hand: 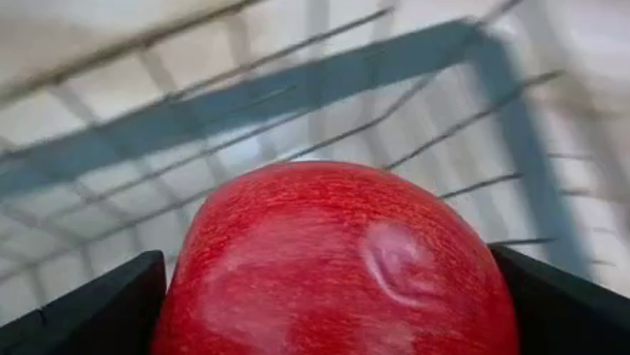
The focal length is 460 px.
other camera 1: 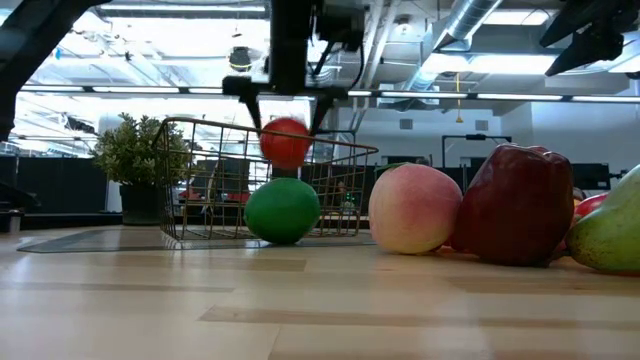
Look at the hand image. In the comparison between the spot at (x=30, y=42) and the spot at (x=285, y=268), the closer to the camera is the spot at (x=285, y=268).
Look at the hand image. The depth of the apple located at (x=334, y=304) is 7.5 centimetres.
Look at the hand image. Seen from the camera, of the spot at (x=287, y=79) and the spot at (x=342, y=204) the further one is the spot at (x=287, y=79).
